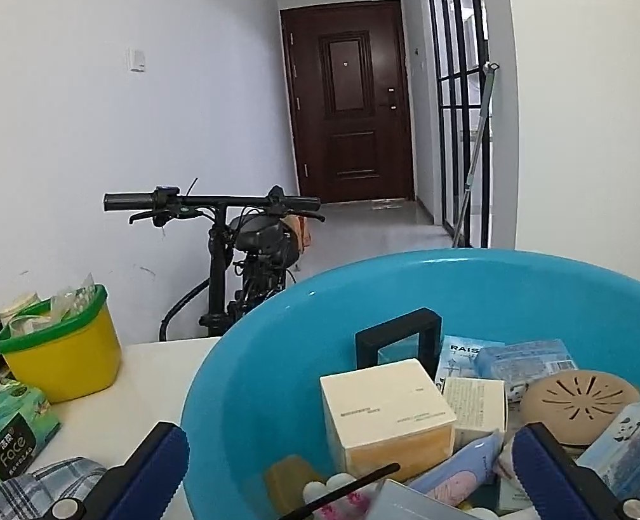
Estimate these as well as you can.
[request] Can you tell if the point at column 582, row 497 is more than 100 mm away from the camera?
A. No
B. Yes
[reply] A. No
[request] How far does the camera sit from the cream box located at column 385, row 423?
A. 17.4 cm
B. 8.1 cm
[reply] A. 17.4 cm
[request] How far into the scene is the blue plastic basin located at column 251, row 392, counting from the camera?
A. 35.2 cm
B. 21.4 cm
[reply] B. 21.4 cm
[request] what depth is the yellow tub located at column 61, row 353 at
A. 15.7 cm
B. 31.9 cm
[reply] B. 31.9 cm
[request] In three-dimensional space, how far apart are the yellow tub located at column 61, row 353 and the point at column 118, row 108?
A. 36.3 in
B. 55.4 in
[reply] A. 36.3 in
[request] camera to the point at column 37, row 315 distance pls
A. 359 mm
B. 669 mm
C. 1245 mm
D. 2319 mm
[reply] A. 359 mm
